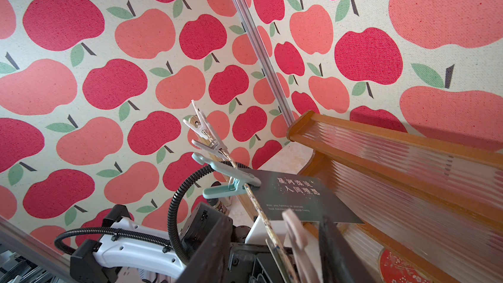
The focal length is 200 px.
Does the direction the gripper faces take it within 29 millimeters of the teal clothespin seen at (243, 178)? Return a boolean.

False

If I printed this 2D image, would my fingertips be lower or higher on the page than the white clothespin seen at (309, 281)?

Higher.

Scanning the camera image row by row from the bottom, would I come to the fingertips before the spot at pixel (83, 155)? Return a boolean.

True.

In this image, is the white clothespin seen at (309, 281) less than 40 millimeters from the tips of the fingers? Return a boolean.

True

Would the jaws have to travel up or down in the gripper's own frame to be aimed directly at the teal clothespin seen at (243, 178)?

Down.

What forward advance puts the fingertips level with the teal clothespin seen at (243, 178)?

89 millimeters.

